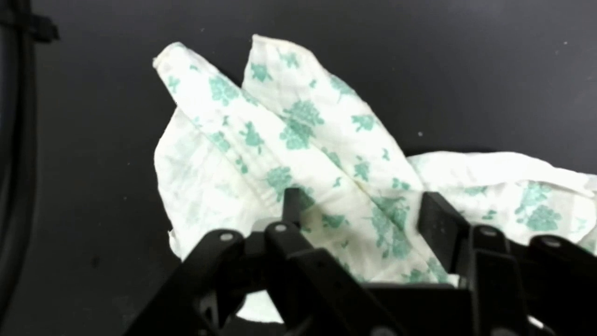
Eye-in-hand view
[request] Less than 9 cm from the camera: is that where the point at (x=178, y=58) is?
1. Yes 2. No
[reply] 2.
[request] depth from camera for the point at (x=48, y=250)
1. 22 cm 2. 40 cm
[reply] 1.
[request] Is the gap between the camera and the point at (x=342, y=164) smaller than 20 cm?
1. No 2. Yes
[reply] 2.
